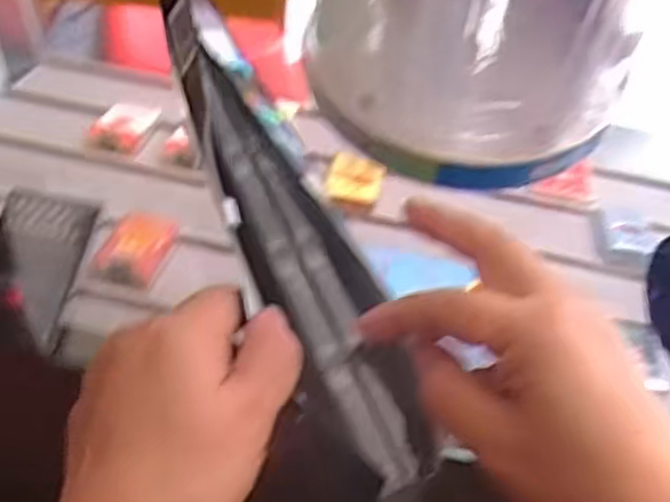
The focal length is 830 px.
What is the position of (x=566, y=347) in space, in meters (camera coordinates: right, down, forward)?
(0.074, 0.031, 0.269)

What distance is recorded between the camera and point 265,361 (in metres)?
0.298

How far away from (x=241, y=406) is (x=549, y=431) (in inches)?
4.02

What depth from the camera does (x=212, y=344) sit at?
0.296 m

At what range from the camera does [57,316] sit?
1.475ft

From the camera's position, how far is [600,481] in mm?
261

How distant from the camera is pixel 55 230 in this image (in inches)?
18.21

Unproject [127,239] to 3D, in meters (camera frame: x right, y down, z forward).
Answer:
(-0.183, -0.010, 0.727)

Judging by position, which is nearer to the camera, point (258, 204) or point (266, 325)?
point (266, 325)

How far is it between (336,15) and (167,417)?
0.314 m

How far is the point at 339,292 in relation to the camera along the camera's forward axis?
0.357 meters

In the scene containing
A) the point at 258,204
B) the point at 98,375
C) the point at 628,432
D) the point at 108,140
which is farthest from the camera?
the point at 108,140

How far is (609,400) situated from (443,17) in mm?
399

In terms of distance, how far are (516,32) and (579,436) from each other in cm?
40.8

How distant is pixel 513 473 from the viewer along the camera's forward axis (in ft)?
0.887

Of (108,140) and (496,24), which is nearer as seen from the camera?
(496,24)

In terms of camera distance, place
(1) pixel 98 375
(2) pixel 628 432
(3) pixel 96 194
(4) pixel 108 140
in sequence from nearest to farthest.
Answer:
(2) pixel 628 432
(1) pixel 98 375
(3) pixel 96 194
(4) pixel 108 140

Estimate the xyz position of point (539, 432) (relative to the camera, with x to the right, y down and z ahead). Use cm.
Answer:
(6.5, 5.8, 26.8)

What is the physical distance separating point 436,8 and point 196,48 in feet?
0.794

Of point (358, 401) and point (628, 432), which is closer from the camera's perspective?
point (628, 432)

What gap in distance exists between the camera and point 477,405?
0.944 feet

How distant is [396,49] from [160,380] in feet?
1.285

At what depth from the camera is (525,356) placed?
0.272 meters
